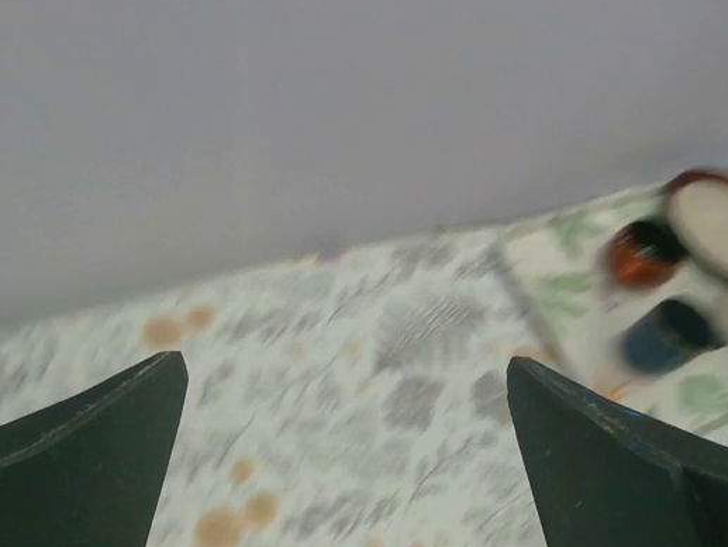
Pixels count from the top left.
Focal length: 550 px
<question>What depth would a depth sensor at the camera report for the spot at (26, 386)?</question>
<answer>Approximately 49.7 centimetres.</answer>
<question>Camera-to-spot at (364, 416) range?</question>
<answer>Approximately 53.7 centimetres.</answer>
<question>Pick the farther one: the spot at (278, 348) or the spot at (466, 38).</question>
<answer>The spot at (278, 348).</answer>
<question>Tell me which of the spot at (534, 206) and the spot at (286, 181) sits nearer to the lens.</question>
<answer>The spot at (286, 181).</answer>
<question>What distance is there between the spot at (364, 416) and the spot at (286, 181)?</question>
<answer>Approximately 24.0 centimetres.</answer>
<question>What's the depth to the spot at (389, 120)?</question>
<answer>Approximately 51.4 centimetres.</answer>
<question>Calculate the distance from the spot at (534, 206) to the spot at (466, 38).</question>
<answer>Approximately 31.7 centimetres.</answer>
